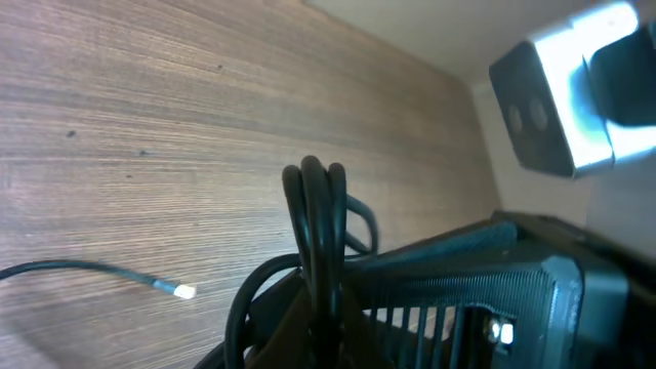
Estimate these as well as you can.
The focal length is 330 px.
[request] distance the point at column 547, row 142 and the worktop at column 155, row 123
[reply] About 31.8 cm.
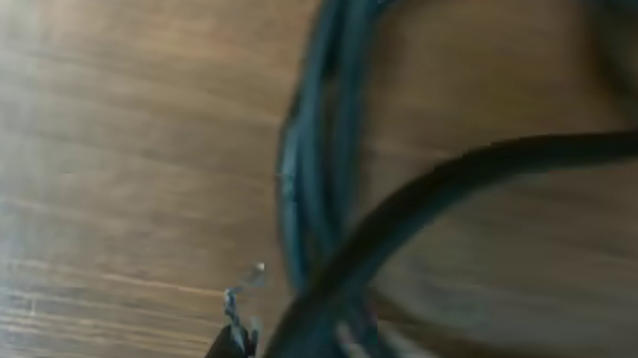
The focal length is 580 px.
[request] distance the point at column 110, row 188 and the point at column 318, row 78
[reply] About 5.6 cm.
